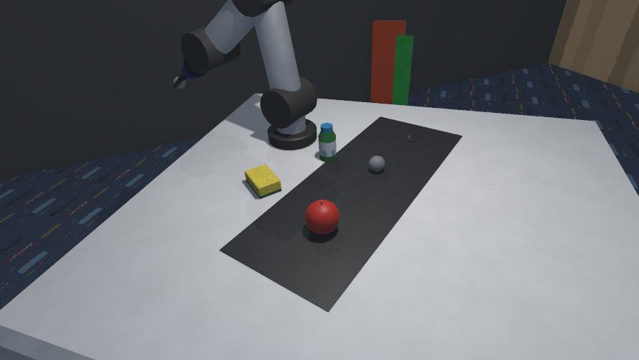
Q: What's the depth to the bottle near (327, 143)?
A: 92.8 centimeters
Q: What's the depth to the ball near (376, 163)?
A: 88.5 centimeters
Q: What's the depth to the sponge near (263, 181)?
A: 85.2 centimeters
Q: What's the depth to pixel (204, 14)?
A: 263.2 centimeters
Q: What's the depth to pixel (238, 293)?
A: 63.4 centimeters
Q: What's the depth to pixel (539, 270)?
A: 64.2 centimeters
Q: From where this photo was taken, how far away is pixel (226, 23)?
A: 91.4 centimeters
